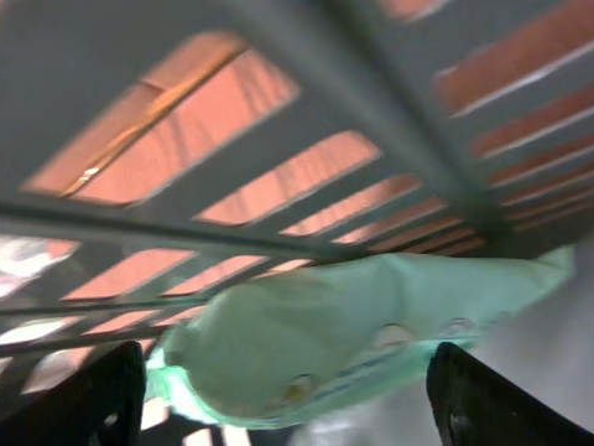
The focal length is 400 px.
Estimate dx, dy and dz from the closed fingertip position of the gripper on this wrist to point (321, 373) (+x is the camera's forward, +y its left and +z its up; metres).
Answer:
(0.002, -0.010, -0.002)

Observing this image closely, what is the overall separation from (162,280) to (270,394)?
3.6cm

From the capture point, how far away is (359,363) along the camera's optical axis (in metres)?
0.108

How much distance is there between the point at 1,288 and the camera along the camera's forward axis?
0.192 ft

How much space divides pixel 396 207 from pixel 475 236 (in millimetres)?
68

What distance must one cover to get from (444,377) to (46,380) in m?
0.116

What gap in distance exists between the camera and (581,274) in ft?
0.516

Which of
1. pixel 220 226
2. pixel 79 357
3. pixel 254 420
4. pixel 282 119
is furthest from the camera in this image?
pixel 79 357

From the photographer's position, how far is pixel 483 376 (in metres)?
0.075

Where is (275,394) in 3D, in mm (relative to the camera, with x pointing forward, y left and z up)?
(91, 5, -39)

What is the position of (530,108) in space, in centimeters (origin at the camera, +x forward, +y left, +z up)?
(5.7, -3.3, 1.6)

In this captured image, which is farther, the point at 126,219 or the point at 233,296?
the point at 233,296

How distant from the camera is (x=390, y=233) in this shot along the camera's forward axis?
0.103 m

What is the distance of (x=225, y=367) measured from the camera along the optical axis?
8.8 centimetres

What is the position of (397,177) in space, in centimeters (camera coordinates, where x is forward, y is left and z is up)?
(6.8, -1.7, 0.8)

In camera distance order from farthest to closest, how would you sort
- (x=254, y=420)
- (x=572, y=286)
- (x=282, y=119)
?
(x=572, y=286), (x=254, y=420), (x=282, y=119)

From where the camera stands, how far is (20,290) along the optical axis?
0.204 feet

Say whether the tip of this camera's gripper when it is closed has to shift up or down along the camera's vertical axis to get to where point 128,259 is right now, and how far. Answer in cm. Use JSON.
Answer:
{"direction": "up", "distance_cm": 2.8}

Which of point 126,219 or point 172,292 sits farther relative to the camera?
point 172,292

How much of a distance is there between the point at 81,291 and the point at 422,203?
0.070 m

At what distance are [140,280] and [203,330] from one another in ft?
0.065

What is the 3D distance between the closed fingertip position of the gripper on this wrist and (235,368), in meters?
0.012

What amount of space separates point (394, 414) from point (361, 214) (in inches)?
5.61

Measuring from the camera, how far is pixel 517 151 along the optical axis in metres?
0.073

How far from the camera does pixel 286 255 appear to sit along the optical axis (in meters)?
0.093

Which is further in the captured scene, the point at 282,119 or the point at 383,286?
the point at 383,286

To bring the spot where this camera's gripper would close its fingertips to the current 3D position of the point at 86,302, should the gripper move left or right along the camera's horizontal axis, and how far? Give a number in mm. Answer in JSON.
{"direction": "left", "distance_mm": 38}
